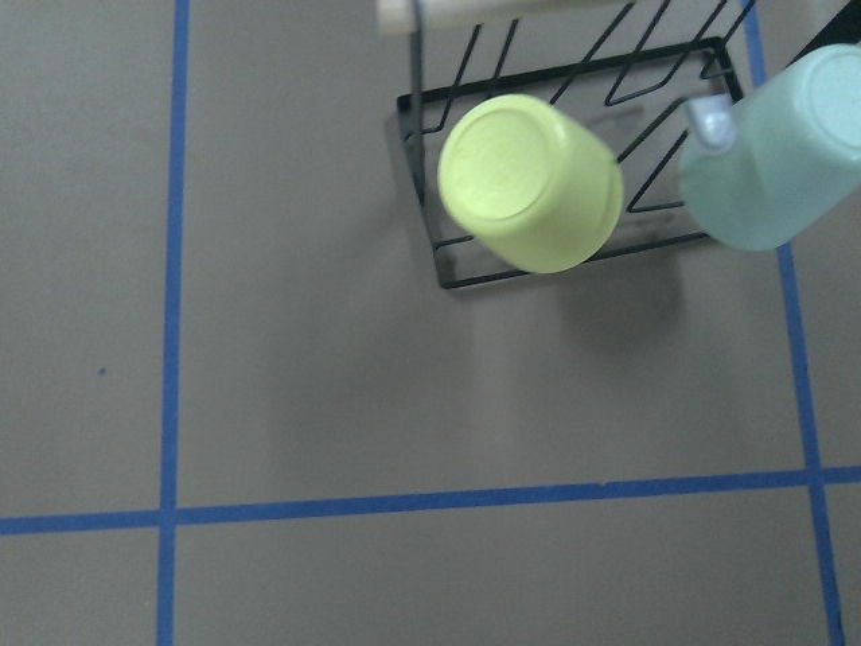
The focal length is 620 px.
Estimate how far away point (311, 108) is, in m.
0.428
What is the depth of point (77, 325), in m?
0.407
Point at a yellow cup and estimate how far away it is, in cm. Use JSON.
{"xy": [530, 182], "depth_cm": 24.8}
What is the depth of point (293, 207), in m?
0.417
